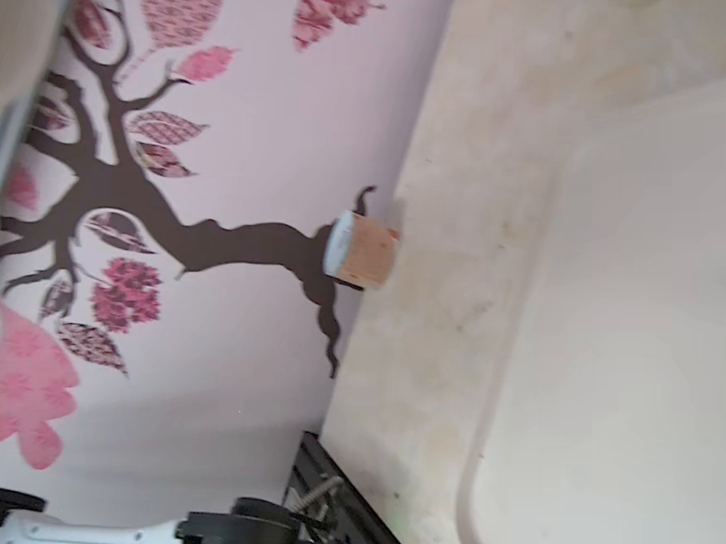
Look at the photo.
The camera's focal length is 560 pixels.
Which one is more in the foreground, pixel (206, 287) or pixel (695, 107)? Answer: pixel (695, 107)
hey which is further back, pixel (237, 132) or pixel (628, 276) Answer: pixel (237, 132)
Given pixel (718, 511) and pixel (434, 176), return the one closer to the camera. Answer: pixel (718, 511)
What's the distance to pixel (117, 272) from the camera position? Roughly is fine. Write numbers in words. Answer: sixty-nine centimetres
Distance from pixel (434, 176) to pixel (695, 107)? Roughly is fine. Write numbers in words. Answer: thirty-four centimetres
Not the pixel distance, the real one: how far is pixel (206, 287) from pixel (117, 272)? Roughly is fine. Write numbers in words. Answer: ten centimetres
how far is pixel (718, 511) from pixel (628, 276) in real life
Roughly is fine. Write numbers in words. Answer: twelve centimetres
